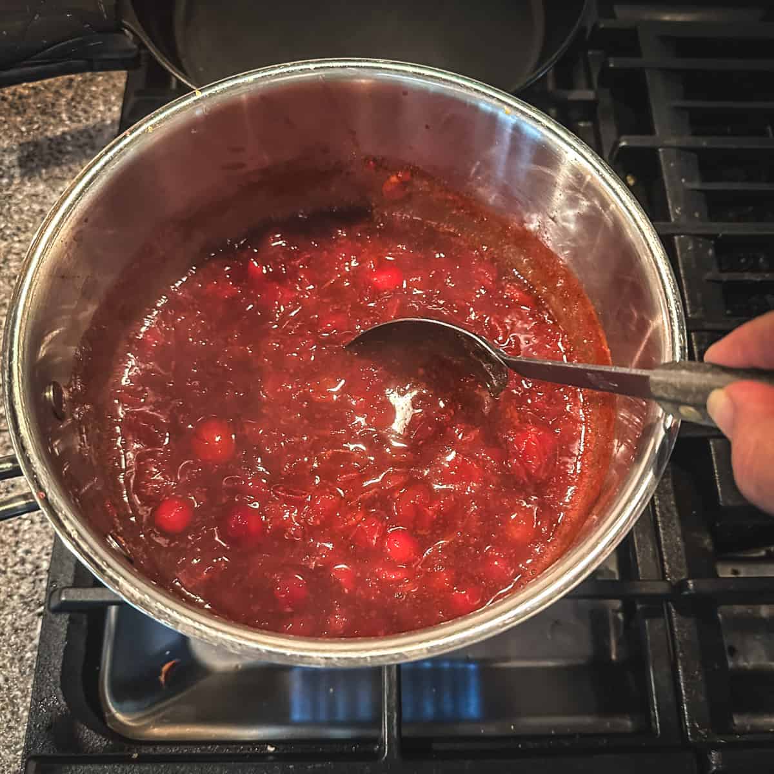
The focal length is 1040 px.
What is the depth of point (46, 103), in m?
0.405
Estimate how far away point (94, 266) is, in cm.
34.1
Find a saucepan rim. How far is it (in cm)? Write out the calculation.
Location: (291, 644)
Edge pixels: (12, 435), (681, 356)
Span in the image = √((681 - 12)² + (435 - 356)²) = 674 px
True span ≈ 18.9 cm
Distance = focal length · true span / span in the image = 1040 · 18.9 / 674 = 29.2 cm
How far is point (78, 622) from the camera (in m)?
0.320
